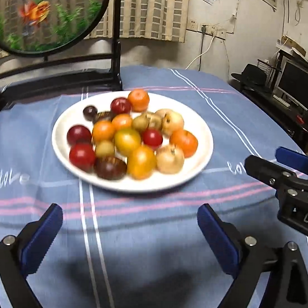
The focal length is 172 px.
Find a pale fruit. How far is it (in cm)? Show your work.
Pixel: (170, 158)
Edge pixels: (170, 144), (170, 174)
Span in the image = 174 - 144 = 30 px
Actual span ≈ 3.9 cm
Distance = focal length * actual span / span in the image = 172 * 3.9 / 30 = 22.4 cm
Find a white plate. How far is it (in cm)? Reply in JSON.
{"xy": [198, 116], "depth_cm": 29.2}
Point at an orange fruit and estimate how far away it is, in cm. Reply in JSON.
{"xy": [184, 143], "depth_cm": 23.3}
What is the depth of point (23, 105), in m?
0.37
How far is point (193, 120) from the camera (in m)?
0.30
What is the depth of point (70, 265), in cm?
14.1
